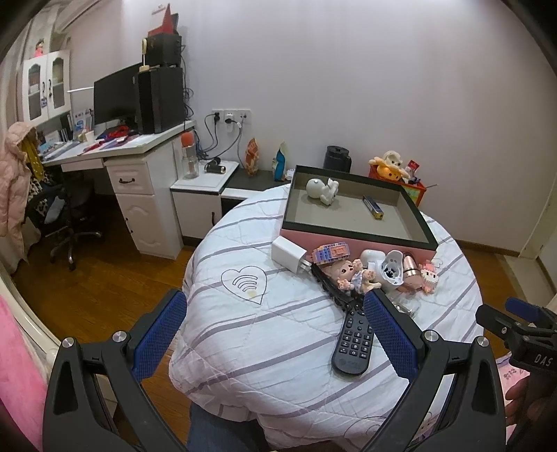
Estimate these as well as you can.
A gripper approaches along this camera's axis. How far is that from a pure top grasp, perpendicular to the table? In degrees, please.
52

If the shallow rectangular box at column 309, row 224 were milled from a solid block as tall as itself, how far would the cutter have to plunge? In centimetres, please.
5

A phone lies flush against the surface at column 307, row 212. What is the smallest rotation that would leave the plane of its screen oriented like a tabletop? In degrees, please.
1

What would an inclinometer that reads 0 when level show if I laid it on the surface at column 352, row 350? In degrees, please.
3

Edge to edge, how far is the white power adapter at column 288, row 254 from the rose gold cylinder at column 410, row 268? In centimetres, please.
15

